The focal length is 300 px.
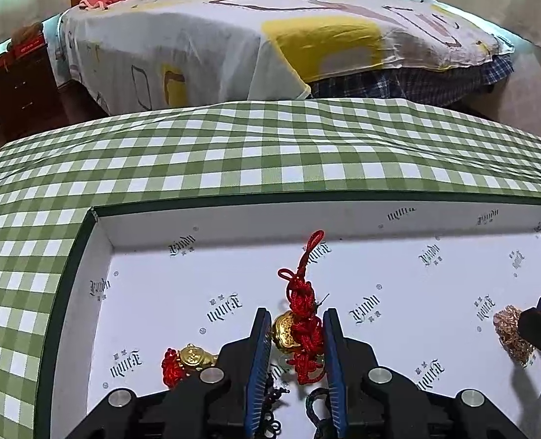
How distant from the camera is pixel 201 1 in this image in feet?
1.605

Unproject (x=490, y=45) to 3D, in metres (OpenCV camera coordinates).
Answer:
(0.839, -0.722, 0.814)

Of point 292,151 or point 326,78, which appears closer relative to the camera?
point 292,151

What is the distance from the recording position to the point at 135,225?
0.158 metres

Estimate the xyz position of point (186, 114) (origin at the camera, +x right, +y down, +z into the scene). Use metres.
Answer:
(-0.086, -0.106, 0.285)

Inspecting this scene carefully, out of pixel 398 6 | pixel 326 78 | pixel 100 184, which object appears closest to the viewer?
pixel 100 184

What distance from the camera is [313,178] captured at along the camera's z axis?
0.205 m

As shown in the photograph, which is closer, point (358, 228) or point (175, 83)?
point (358, 228)

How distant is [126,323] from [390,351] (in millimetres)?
134

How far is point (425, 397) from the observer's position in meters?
0.061

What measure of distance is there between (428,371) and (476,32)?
134.4 cm

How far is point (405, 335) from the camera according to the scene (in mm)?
133

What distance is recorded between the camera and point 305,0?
1.692 ft

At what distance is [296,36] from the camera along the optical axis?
0.313m

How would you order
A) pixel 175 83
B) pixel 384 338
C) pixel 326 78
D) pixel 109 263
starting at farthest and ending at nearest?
pixel 175 83 → pixel 326 78 → pixel 109 263 → pixel 384 338

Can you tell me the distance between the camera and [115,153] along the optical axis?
0.788 feet

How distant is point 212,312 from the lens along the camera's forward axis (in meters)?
0.144

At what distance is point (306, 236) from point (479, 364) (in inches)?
4.80

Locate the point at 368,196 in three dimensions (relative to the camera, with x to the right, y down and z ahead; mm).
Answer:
(52, -13, 155)

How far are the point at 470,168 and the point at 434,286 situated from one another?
0.437ft

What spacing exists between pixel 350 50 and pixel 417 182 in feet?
0.902

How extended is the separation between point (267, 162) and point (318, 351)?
0.469 ft

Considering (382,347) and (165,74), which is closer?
(382,347)
